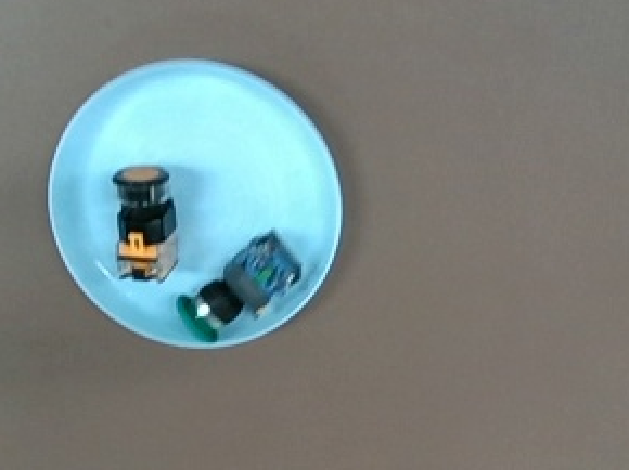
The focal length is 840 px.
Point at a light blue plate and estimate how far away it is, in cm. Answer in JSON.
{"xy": [248, 163], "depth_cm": 53.3}
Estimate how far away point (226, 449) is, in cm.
59.6
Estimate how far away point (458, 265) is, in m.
0.55
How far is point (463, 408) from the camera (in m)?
0.58
